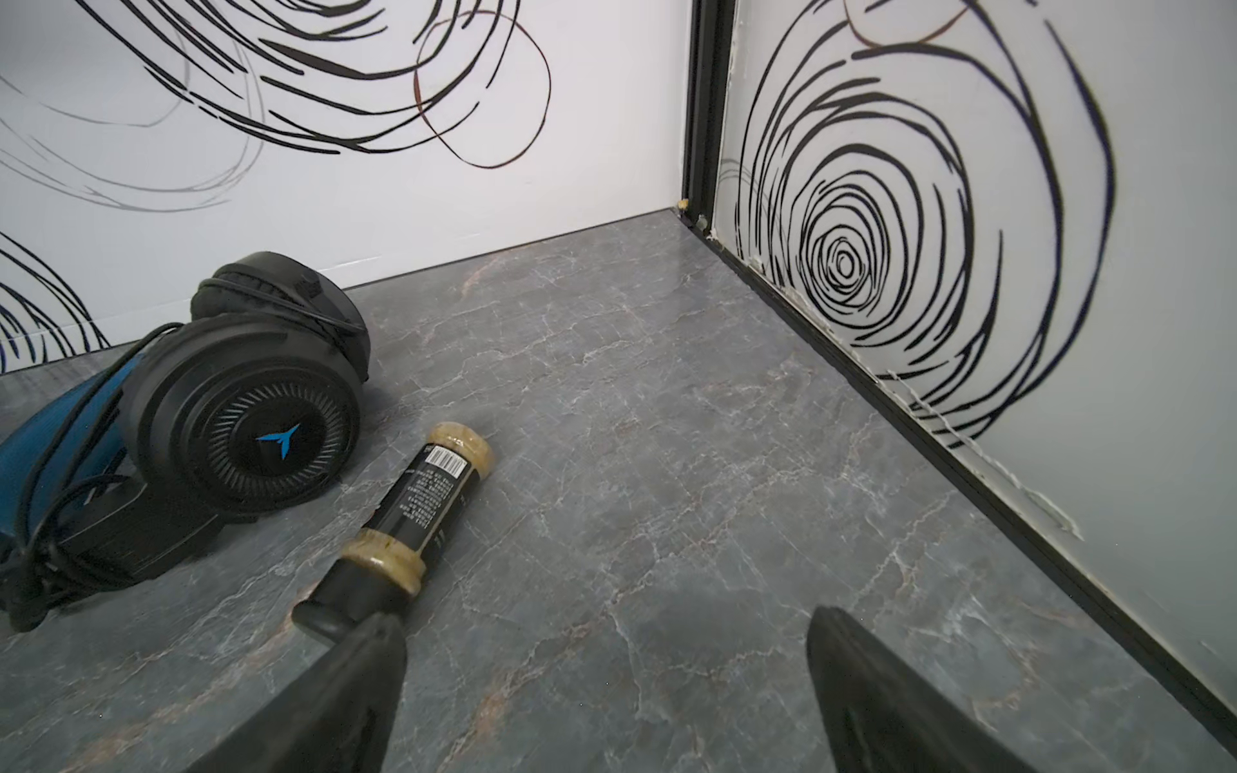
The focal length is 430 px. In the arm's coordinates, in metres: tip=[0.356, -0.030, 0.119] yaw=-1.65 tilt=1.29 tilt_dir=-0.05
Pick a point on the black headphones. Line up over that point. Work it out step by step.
Black headphones: at (240, 429)
Spot straight below the gripper: (626, 740)
Gap right in the image ≈ -0.175 m
Gap up in the image ≈ 0.103 m
Image right, in the arm's axes = (cos(yaw), sin(yaw)) = (cos(-1.65), sin(-1.65)) = (-0.079, -0.997)
Image up, in the arm's axes = (-sin(yaw), cos(yaw)) = (0.997, -0.079)
Move = gap right × image right + gap up × image up = -0.175 × (-0.079, -0.997) + 0.103 × (0.997, -0.079) = (0.117, 0.166) m
Goal = tip + move = (0.356, -0.030) + (0.117, 0.166) = (0.473, 0.136) m
Distance to move = √(0.117² + 0.166²) = 0.203 m
Lined up before the move (within 0.02 m)? 0.203 ≥ 0.02, so no
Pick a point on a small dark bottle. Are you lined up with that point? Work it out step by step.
Small dark bottle: at (429, 495)
Spot straight below the gripper: (626, 740)
Gap right in the image ≈ -0.091 m
Gap up in the image ≈ 0.087 m
Image right, in the arm's axes = (cos(yaw), sin(yaw)) = (cos(-1.65), sin(-1.65)) = (-0.079, -0.997)
Image up, in the arm's axes = (-sin(yaw), cos(yaw)) = (0.997, -0.079)
Move = gap right × image right + gap up × image up = -0.091 × (-0.079, -0.997) + 0.087 × (0.997, -0.079) = (0.094, 0.084) m
Goal = tip + move = (0.356, -0.030) + (0.094, 0.084) = (0.450, 0.054) m
Distance to move = √(0.094² + 0.084²) = 0.126 m
Lined up (within 0.02 m)? 0.126 ≥ 0.02, so no
